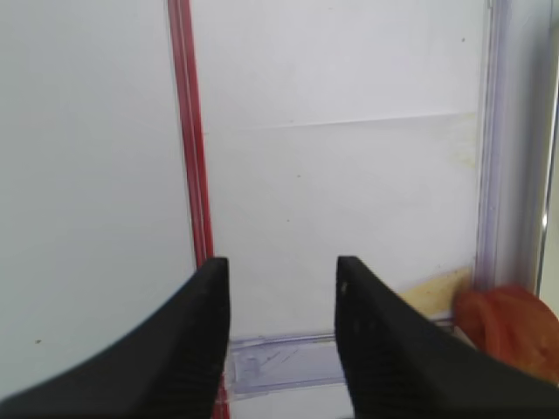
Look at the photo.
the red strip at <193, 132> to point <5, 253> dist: 0.123 m
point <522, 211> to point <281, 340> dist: 0.162 m
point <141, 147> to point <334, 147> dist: 0.103 m
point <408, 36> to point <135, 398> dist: 0.216 m
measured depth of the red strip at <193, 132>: 0.227 m
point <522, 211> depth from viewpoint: 0.253 m
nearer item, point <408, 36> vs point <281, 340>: point <408, 36>
